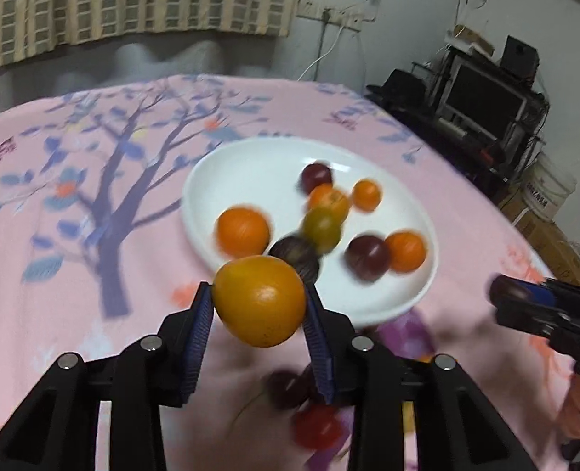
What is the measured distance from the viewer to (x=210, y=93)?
0.467 meters

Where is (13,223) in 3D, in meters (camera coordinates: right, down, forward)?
(-0.280, -0.007, 0.184)

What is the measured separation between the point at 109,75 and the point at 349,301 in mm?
1014

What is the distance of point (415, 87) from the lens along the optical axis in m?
1.051

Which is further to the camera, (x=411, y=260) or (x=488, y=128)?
(x=488, y=128)

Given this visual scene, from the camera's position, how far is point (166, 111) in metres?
0.397

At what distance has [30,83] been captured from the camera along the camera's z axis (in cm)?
54.3

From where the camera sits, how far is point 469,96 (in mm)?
1147

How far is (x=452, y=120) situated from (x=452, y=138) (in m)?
0.533

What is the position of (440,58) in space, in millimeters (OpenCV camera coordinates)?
(905, -989, 1225)

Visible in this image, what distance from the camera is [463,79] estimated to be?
1.143 m

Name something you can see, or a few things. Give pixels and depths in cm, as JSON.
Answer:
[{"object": "monitor", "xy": [485, 103], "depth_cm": 107.7}, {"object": "white plate", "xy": [241, 167], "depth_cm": 31.3}, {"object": "dark plum", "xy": [287, 387], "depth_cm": 15.2}, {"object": "red fruit", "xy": [317, 426], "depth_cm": 13.7}]

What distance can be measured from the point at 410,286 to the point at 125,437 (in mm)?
241

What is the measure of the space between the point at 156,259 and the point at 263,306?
0.152 metres

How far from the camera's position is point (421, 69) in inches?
46.93

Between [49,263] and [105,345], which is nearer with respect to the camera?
[105,345]

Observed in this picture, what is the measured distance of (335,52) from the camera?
105.3 centimetres

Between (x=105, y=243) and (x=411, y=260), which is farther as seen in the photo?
(x=411, y=260)
